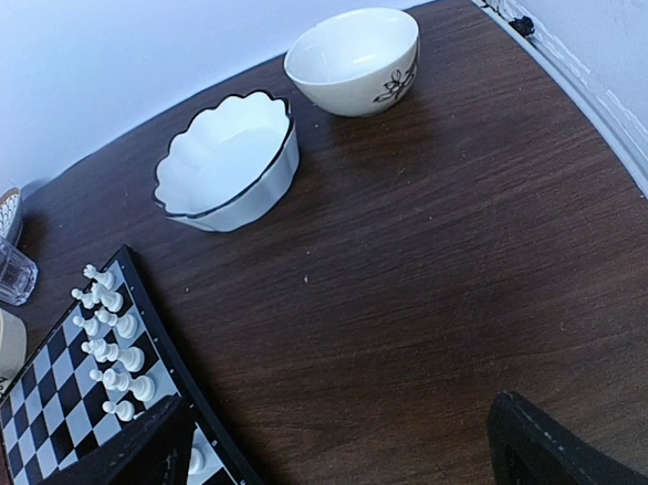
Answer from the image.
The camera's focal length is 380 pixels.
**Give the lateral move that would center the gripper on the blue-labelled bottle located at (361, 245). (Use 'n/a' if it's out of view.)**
n/a

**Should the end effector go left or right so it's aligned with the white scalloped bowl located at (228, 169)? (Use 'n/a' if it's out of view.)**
The white scalloped bowl located at (228, 169) is positioned to the gripper's left.

